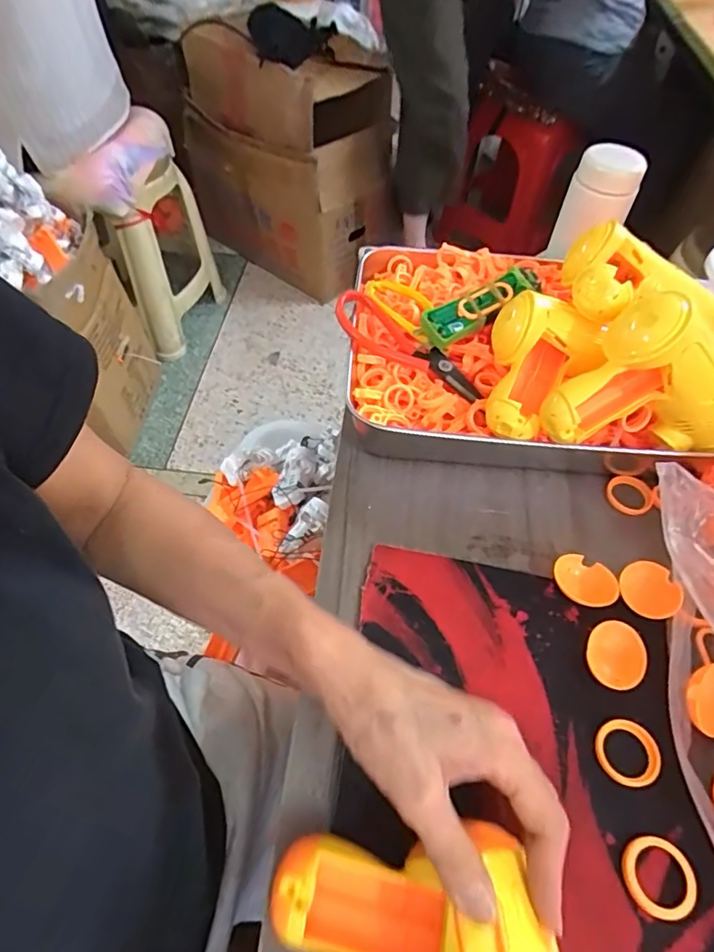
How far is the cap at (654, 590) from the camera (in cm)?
38.1
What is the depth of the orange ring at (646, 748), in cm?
32.8
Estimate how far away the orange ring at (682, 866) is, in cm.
29.1
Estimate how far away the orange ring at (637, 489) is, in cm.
44.8
